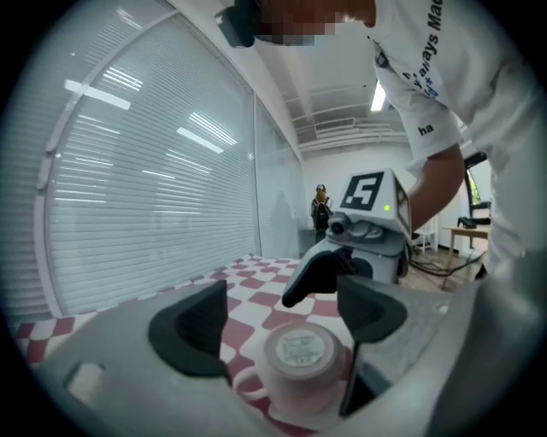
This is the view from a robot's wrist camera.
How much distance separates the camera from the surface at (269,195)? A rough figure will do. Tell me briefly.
From the lens, the surface at (269,195) is about 1.3 meters away.
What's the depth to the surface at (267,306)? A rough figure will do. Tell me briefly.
From the lens, the surface at (267,306) is about 0.3 meters away.
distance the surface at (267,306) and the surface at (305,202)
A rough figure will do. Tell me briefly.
Measured in 3D, the distance from the surface at (267,306) to the surface at (305,202) is 3.1 meters.
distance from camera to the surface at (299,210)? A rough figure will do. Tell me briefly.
The range from the camera to the surface at (299,210) is 2.5 meters.
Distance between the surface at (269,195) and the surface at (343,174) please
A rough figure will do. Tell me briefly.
As the crow flies, the surface at (269,195) to the surface at (343,174) is 2.7 meters.
